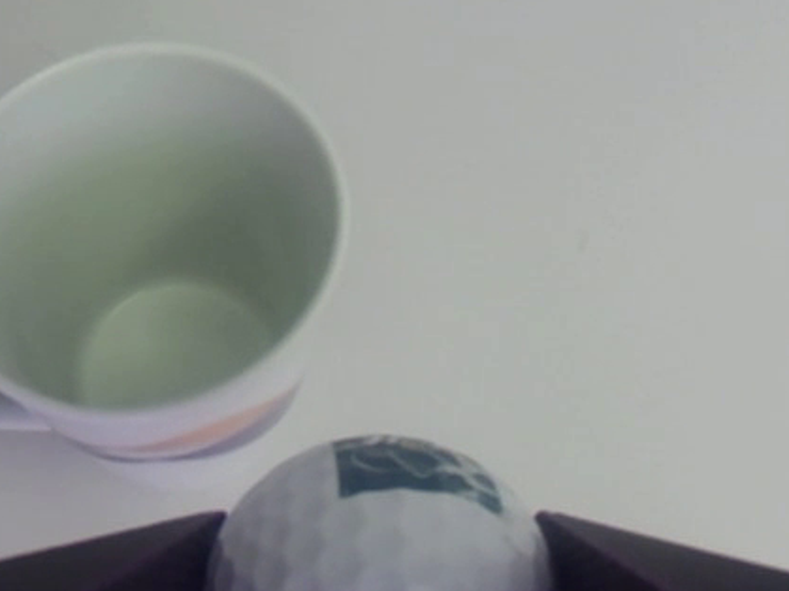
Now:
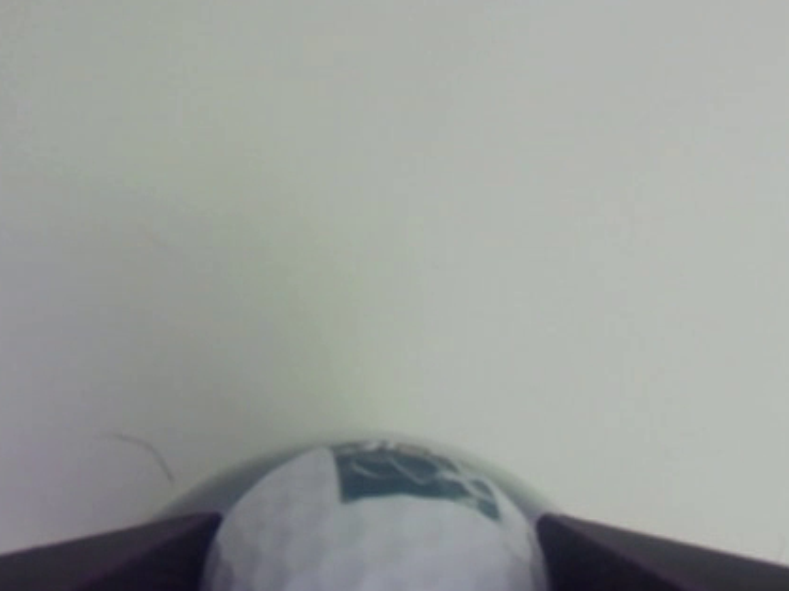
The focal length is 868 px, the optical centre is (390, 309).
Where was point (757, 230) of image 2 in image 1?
[552, 5]
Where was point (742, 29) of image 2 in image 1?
out of view
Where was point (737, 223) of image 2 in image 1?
[532, 0]
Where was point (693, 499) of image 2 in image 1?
[494, 205]
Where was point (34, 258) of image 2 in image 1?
out of view
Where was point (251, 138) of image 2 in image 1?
out of view
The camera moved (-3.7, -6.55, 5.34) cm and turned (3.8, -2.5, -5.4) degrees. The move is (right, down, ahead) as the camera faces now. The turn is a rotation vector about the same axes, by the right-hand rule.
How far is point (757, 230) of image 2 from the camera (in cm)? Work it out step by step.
Same point in image 1: (552, 5)
Lens distortion: too large to triangulate
Estimated depth ≈ 27.7 cm
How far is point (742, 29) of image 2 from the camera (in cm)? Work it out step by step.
Same point in image 1: out of view, so can't triangulate
Estimated depth ≈ 32.5 cm
